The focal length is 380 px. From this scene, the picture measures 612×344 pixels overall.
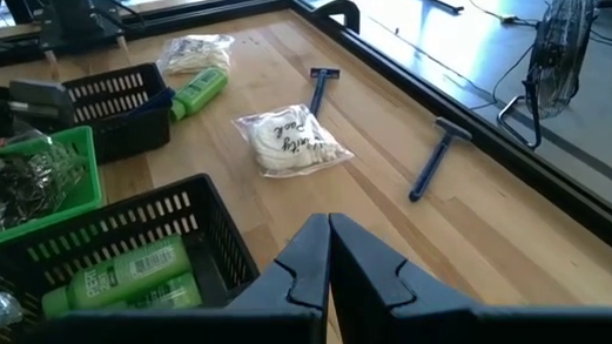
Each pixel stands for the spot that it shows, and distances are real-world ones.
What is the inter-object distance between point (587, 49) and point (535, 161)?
2.708m

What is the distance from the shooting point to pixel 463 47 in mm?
2468

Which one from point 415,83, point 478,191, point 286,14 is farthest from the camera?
point 286,14

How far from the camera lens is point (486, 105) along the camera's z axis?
195.6 centimetres

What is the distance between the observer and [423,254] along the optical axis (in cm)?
30.7

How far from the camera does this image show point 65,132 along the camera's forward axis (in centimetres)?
33.6

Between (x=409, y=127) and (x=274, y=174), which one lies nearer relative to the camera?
(x=274, y=174)

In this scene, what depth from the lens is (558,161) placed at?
64.68 inches

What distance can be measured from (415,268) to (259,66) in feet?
1.676

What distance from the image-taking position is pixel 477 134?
0.399 m

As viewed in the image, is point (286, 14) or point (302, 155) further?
point (286, 14)

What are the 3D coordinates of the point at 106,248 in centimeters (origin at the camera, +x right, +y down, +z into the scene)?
(-15.2, 5.8, 28.5)

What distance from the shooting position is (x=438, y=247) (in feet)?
1.021

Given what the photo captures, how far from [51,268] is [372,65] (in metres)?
0.440

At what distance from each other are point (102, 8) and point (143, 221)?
0.512 m

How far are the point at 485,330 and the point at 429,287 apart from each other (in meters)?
0.030

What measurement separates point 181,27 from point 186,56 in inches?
6.26

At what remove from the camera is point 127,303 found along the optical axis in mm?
253

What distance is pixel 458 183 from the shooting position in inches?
14.30

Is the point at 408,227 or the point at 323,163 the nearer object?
the point at 408,227

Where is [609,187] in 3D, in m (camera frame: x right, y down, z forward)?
(1.208, 0.060, 1.529)

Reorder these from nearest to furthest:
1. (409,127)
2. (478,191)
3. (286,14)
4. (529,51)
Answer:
(478,191), (409,127), (286,14), (529,51)

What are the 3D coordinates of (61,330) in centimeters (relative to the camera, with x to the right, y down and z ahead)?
(-2.2, 1.4, 3.3)
